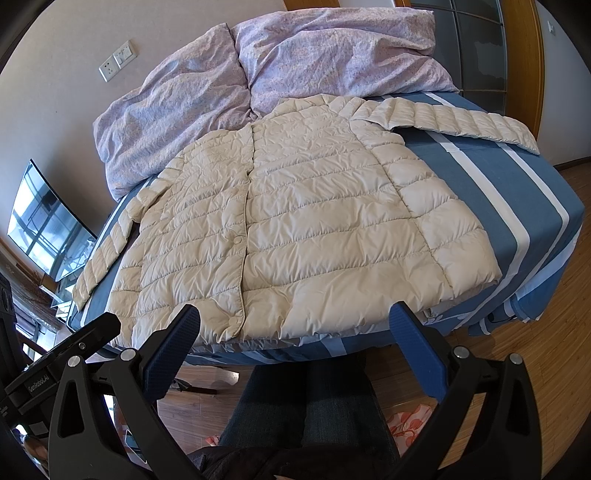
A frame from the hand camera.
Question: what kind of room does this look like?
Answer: it looks like a bedroom with a wooden floor.

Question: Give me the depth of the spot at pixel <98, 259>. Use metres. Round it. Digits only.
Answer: 0.42

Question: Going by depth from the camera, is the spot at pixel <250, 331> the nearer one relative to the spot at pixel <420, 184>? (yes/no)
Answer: Yes

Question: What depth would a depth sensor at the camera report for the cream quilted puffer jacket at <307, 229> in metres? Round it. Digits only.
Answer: 0.24

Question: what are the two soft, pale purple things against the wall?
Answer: pillows

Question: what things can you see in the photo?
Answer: a puffer jacket, a bed with striped bedding, two pillows, a screen, wall outlets, gripper jaws and a person's legs

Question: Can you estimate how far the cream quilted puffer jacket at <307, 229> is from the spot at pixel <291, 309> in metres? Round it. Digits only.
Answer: 0.09

